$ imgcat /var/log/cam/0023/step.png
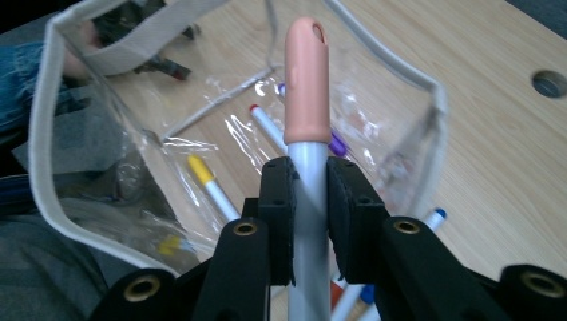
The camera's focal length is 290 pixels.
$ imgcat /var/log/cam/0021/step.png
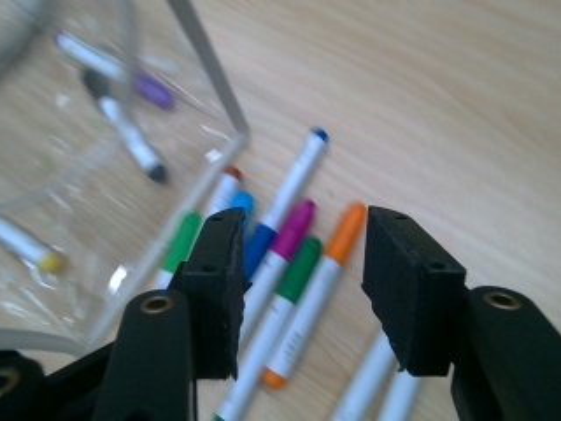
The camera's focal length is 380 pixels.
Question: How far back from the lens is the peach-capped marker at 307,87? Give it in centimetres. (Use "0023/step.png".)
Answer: 11.3

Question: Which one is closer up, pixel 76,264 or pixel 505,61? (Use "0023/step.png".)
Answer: pixel 76,264

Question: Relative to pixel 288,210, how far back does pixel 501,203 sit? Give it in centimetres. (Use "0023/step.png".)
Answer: 26.3

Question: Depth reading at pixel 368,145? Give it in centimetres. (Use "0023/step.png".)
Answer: 37.5

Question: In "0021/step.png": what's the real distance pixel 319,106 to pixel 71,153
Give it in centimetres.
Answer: 21.1

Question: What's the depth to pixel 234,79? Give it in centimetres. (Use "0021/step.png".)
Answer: 33.1

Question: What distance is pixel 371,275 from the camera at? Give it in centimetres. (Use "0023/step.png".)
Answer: 7.9

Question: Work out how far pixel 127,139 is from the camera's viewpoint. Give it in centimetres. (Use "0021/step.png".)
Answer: 31.3

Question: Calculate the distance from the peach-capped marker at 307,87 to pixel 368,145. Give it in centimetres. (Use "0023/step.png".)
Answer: 28.0

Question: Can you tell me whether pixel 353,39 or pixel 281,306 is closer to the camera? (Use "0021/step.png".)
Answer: pixel 281,306

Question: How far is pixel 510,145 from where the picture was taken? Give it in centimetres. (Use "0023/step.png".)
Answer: 36.9

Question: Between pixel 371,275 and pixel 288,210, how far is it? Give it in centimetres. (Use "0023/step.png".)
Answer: 2.9

